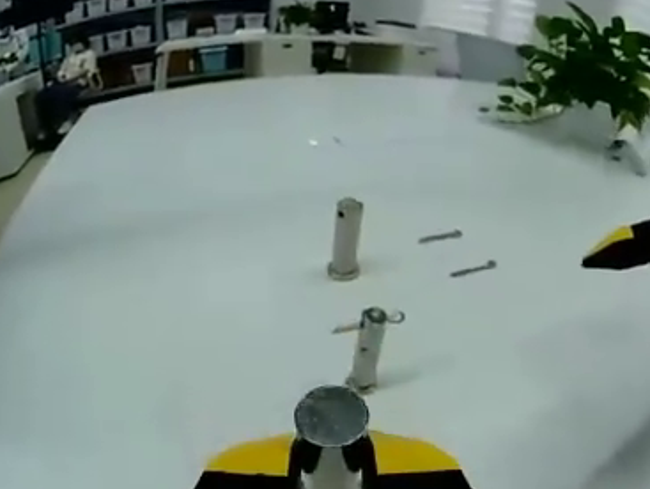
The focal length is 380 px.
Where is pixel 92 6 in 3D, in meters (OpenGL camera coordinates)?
(-2.999, 3.195, -3.469)

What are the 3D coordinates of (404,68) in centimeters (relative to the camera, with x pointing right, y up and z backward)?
(68.2, 153.1, -294.2)

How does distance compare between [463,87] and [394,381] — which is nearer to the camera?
[394,381]

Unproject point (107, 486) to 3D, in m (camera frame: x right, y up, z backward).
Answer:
(-0.121, -0.131, -0.149)

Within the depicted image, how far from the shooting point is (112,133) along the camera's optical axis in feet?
2.02

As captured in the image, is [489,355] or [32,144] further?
[32,144]

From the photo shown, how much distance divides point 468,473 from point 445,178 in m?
0.39

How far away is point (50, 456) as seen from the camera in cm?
15.4

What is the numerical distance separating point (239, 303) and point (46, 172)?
0.47 metres

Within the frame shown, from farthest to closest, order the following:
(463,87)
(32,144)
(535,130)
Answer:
(32,144) > (463,87) > (535,130)

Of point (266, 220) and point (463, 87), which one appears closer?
point (266, 220)

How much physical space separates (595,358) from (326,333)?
221mm

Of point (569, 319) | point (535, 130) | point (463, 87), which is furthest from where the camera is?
point (463, 87)

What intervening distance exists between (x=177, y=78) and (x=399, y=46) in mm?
2921

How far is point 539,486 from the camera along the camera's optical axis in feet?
0.52

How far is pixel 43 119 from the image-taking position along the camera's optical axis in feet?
8.88

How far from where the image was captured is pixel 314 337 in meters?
0.25

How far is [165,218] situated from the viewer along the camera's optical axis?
0.37 metres

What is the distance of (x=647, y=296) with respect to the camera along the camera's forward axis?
0.30 meters

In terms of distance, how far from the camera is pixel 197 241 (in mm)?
339

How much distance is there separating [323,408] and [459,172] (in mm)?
473

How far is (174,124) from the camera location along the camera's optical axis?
0.64 meters

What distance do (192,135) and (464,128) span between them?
518 mm
